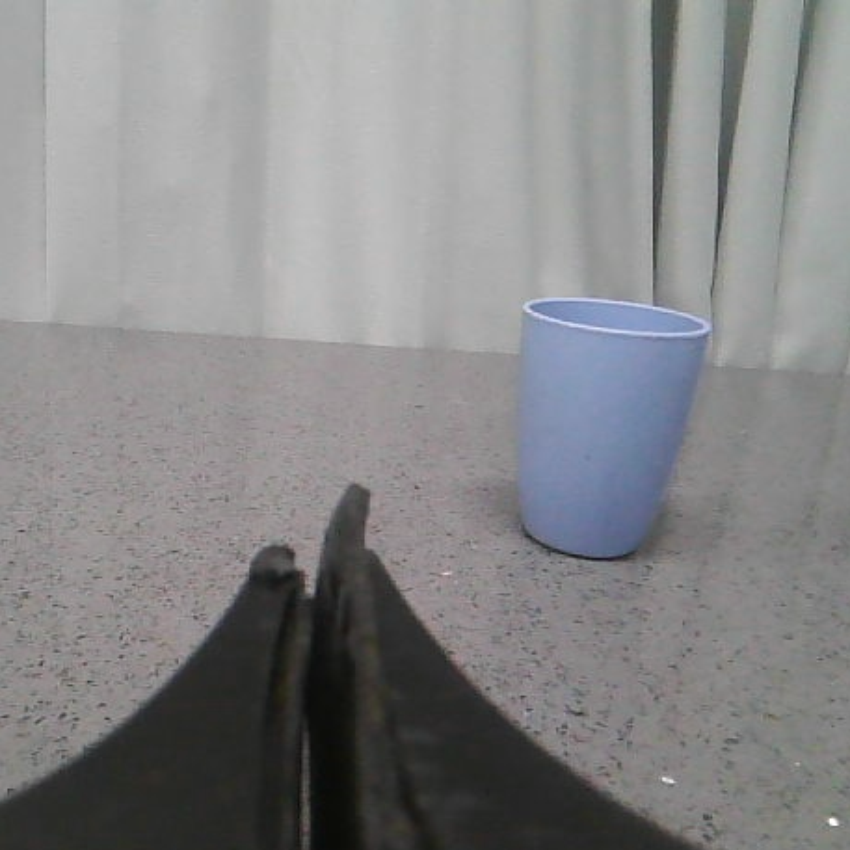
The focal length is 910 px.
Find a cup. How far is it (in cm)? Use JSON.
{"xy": [609, 367], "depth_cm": 37.0}
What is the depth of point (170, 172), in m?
0.748
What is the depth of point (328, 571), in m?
0.119
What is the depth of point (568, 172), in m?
0.754
